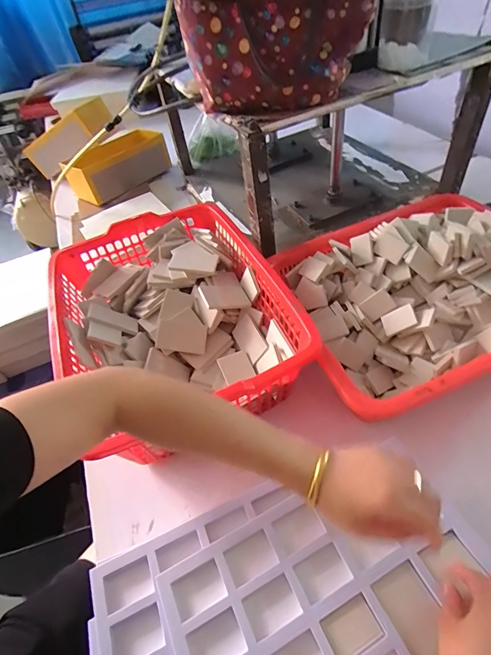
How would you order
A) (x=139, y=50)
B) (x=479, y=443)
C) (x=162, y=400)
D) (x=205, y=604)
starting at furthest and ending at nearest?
(x=139, y=50), (x=479, y=443), (x=205, y=604), (x=162, y=400)

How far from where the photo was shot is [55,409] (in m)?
0.303

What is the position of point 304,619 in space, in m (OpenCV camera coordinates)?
(0.062, 0.306, 0.370)

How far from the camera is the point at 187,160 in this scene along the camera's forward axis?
105.2 centimetres

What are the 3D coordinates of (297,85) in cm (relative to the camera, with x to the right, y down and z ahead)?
(7.5, -35.0, 50.9)

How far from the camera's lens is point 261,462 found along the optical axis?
345mm

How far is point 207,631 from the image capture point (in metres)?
0.378

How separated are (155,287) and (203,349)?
0.521 feet

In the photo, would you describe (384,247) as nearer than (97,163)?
Yes

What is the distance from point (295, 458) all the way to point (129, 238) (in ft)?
1.942

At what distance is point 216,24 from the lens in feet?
1.543

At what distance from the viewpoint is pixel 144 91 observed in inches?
31.12

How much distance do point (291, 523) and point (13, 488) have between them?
0.306 meters

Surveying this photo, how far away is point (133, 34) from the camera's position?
2.105m

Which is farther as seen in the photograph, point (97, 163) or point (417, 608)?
point (97, 163)

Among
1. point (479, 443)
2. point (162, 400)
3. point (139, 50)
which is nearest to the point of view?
point (162, 400)

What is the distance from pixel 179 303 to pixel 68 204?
2.535 ft

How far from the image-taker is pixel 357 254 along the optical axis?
2.108 ft

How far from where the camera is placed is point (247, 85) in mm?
523

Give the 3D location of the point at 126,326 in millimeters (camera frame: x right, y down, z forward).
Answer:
(-217, -2, 648)

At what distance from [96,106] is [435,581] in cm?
138.8

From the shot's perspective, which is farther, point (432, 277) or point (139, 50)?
point (139, 50)

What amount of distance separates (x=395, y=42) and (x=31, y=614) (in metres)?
1.018
